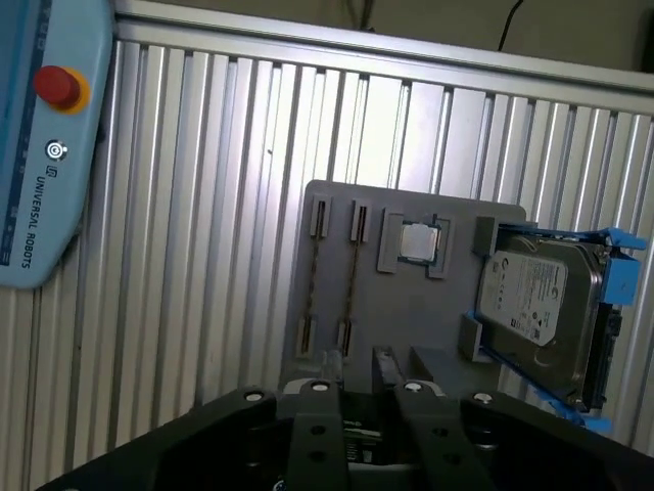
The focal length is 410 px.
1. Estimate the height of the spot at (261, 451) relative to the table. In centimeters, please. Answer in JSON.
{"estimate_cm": 27.8}
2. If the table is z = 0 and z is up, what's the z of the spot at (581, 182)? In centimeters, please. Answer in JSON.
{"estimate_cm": 0.0}
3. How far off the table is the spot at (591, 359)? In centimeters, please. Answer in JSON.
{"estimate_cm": 15.1}
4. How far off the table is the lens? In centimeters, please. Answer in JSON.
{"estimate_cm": 37.8}
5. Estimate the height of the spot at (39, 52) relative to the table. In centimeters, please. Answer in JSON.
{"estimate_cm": 3.0}
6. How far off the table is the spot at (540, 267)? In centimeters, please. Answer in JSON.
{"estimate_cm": 10.0}
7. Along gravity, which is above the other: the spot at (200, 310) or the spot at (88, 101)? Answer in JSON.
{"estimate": "spot at (88, 101)"}
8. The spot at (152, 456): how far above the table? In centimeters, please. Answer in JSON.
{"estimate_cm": 30.1}
